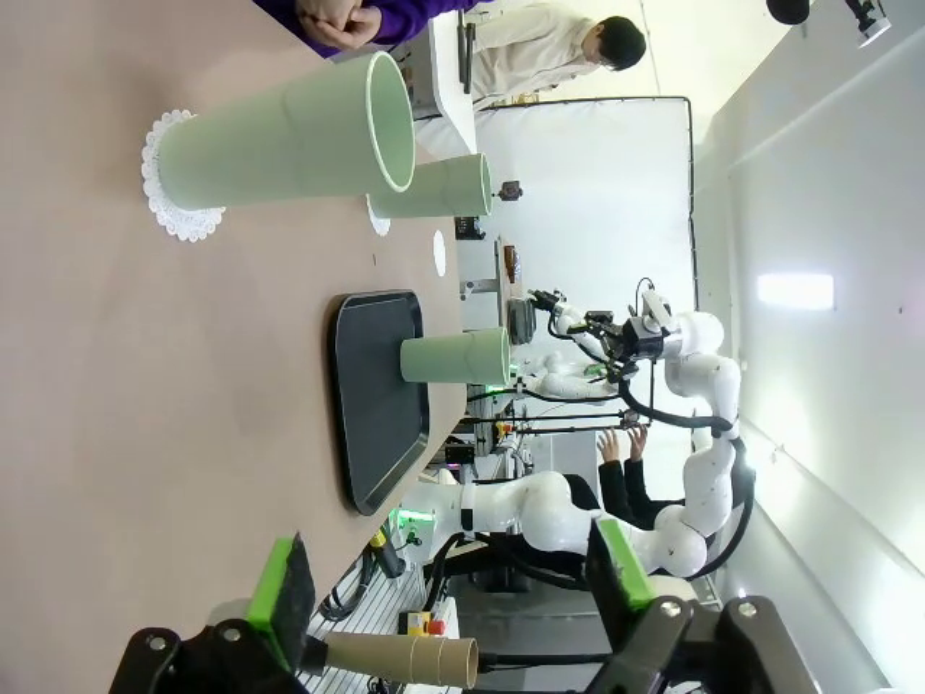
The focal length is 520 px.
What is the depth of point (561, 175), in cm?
349.6
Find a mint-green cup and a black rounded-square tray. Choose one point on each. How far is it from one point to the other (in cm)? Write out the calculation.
Mint-green cup: at (333, 130), depth ≈ 25.5 cm
Black rounded-square tray: at (380, 411), depth ≈ 69.9 cm
Offset across the image ≈ 19.7 cm
Depth offset = 69.9 - 25.5 = 44.4 cm
Total distance = √(offset across the image² + depth offset²) = √(19.7² + 44.4²) = 48.6 cm
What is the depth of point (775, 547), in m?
2.944
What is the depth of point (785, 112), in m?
2.519
